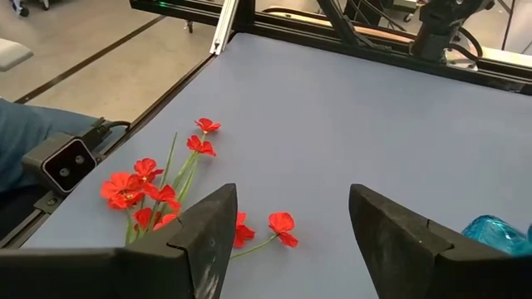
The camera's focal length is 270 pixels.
the green stem at (258, 247) lateral side ... left
the blue vase left-right offset (cm; use signs: + is left) ... -12.9
the red bloom at (281, 220) distance along gripper axis (cm) ... 11.2
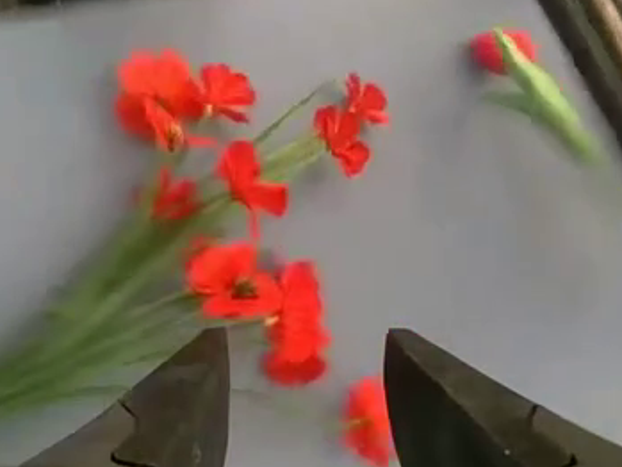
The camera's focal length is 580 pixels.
the red bloom at (366, 407) lateral side ... right
the red bloom at (366, 407) distance along gripper axis (cm) ... 11.1
